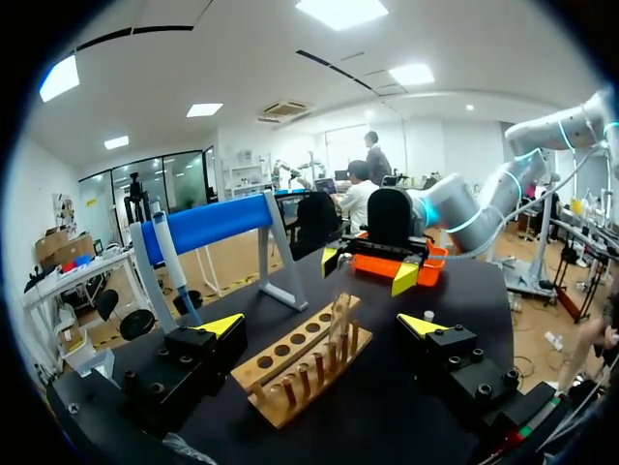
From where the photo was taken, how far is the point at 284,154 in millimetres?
5251

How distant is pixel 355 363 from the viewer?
0.991 ft

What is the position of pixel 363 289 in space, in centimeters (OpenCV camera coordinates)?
(11.6, 12.4, 52.8)

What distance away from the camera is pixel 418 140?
4.20m

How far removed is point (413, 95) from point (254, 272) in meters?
3.87

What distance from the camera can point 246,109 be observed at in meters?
3.30

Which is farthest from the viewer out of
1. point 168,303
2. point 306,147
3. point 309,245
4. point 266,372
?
point 306,147

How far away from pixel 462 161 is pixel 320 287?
4981mm

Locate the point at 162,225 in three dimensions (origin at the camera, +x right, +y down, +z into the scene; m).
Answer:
(-0.231, -0.026, 0.238)

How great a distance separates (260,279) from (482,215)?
0.57 meters

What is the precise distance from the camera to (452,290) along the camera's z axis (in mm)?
460

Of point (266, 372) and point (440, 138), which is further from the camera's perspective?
point (440, 138)

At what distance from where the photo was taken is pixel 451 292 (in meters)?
0.45

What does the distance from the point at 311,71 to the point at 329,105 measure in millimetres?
1605

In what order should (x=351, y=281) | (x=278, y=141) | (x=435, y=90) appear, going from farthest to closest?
(x=278, y=141)
(x=435, y=90)
(x=351, y=281)

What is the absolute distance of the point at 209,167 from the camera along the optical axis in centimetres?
490.6

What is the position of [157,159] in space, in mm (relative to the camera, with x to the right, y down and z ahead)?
(-4295, -2200, 3830)

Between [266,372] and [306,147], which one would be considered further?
[306,147]

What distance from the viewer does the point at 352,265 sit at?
657 mm

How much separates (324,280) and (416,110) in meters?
4.75

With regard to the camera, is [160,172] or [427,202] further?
[160,172]

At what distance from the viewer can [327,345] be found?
335 mm

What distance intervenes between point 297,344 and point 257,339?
0.477ft
